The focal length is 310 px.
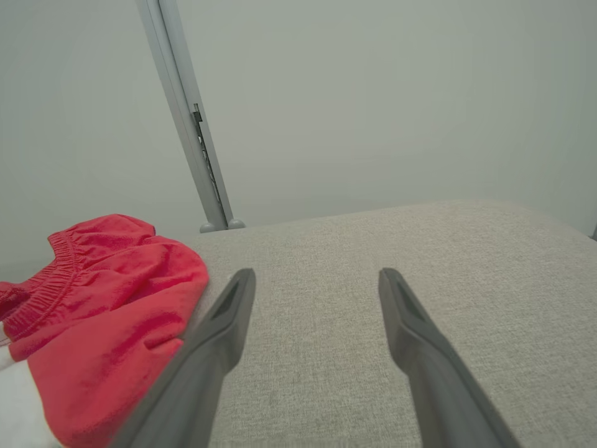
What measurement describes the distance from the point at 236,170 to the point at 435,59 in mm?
468

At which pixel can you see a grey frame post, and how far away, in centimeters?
(186, 124), 66.9 centimeters

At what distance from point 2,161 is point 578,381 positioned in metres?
0.977

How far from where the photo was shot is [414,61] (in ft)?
2.031

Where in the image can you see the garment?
(99, 299)

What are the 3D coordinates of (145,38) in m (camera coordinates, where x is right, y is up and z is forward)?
(-0.284, 0.345, 0.602)

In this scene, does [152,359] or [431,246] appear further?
[431,246]

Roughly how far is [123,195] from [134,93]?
22.6 cm

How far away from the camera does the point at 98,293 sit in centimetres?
22.7

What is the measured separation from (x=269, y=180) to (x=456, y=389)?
681 mm

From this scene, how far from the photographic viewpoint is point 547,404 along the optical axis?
15.0cm

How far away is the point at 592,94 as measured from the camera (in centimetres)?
63.7

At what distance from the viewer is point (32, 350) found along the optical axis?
0.188m

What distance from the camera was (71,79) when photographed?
62.2 centimetres

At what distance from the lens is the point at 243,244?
0.363m

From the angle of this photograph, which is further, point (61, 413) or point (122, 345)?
point (122, 345)

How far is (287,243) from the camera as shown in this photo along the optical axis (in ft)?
1.154

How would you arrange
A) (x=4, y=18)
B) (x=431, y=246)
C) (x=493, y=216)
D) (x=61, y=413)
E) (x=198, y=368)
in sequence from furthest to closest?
(x=4, y=18) > (x=493, y=216) > (x=431, y=246) > (x=61, y=413) > (x=198, y=368)

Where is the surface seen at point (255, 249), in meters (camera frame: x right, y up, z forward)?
(-0.048, -0.029, 0.345)
